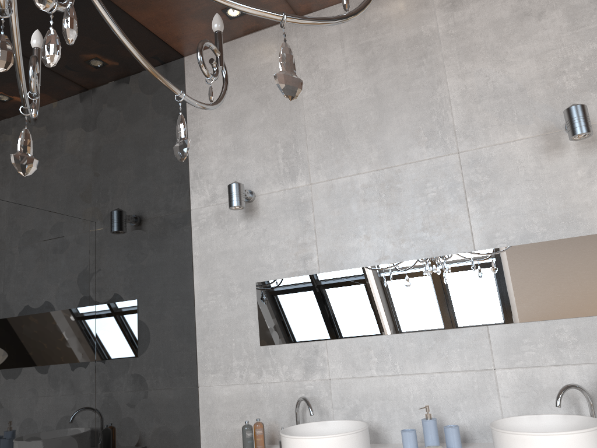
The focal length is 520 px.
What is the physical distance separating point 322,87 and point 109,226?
1.50 metres

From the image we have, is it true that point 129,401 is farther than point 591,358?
Yes

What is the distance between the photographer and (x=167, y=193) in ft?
10.6

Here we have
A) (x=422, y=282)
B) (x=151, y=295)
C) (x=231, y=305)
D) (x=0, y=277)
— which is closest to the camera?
(x=0, y=277)

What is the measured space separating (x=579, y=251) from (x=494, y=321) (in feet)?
1.70

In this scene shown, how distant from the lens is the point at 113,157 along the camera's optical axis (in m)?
2.83

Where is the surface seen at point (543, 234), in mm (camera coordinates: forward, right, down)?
(2554, 1208, 53)

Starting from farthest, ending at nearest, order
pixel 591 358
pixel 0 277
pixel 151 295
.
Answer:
pixel 151 295 > pixel 591 358 > pixel 0 277

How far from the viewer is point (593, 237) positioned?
96.8 inches

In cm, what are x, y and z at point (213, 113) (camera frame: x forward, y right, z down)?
(350, -58, -75)

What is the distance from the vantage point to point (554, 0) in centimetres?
273

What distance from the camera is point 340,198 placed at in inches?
119

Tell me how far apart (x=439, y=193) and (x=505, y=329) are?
2.52ft

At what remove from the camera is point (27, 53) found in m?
2.41

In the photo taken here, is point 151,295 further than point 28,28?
Yes

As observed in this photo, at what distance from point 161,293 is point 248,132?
3.80 feet

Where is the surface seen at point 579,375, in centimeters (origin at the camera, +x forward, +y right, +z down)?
(239, 130, 70)

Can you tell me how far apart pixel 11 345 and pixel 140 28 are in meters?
2.09

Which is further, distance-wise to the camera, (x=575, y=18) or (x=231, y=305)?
(x=231, y=305)

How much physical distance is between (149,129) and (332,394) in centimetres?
190

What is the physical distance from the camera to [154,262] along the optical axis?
3.00 metres

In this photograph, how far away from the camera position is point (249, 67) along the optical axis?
3444 mm

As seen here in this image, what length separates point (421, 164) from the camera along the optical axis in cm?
286
